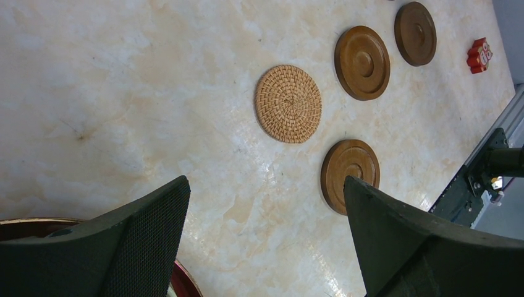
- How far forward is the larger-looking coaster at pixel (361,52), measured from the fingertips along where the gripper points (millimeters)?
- about 286 millimeters
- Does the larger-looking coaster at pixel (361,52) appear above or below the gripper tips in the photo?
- above
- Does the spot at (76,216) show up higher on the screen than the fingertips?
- nope
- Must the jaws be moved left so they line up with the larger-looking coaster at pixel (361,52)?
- nope
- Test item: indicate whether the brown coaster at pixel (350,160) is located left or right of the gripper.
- right
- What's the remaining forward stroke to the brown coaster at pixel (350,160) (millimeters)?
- about 151 millimeters
